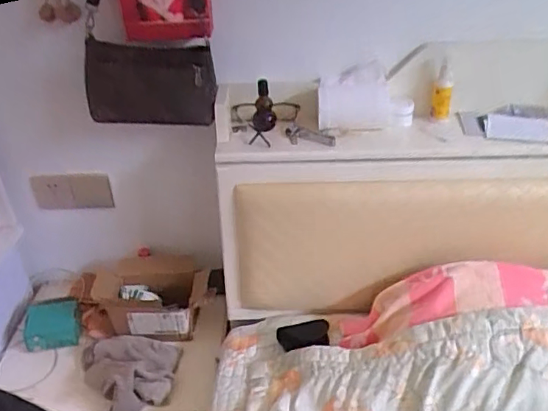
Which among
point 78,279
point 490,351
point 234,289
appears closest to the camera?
point 490,351

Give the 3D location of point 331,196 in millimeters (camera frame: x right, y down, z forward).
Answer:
(101, -16, 948)

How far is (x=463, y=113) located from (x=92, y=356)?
916 millimetres

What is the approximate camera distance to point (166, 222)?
1.234m

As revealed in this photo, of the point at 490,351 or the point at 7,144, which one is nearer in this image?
the point at 490,351

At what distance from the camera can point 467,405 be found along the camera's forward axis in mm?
790

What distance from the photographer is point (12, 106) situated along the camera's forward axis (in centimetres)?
110.4

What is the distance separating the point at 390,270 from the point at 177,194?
0.473 meters

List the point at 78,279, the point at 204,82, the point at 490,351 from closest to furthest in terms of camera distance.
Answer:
the point at 490,351, the point at 204,82, the point at 78,279

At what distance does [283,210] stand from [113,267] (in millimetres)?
517

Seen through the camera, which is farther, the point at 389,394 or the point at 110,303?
the point at 110,303

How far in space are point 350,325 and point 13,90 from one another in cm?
80.8

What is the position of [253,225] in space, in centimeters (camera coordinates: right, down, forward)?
(-3.8, 3.8, 101.7)

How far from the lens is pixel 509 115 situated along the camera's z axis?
3.469 ft

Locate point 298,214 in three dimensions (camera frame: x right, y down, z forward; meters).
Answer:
(0.045, 0.017, 0.981)

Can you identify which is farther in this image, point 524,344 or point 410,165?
point 410,165

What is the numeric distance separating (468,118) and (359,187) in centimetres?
34.3

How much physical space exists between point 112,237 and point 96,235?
0.038 metres

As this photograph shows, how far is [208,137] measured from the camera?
101.0cm

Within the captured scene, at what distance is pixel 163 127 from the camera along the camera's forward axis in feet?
3.290

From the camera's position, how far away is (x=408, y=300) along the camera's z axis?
925 millimetres

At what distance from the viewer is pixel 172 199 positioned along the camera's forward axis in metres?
1.178

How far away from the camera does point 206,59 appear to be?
0.941m
